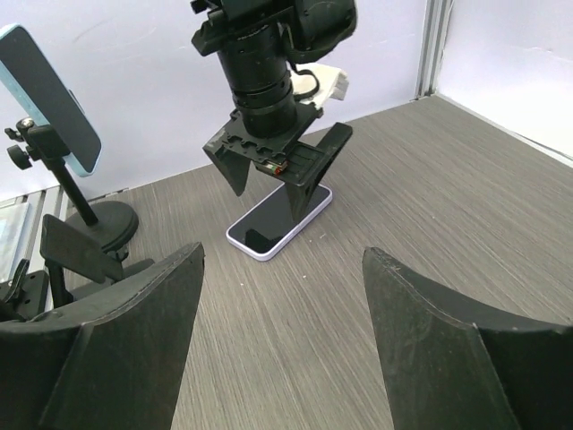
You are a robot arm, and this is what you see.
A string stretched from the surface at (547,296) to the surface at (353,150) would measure 33.8 cm.
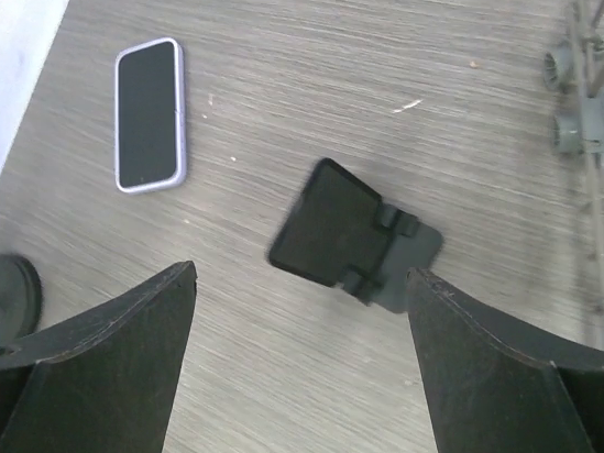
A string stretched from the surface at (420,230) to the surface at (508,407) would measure 24.1 cm.
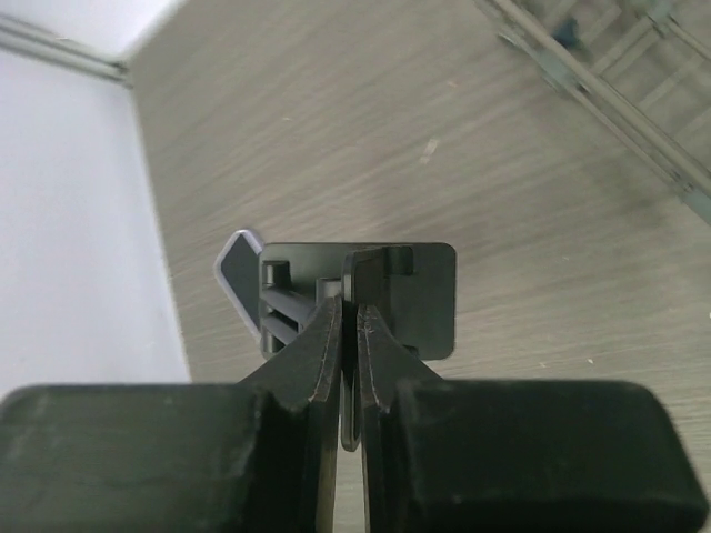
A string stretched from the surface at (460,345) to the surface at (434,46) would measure 26.3 cm.
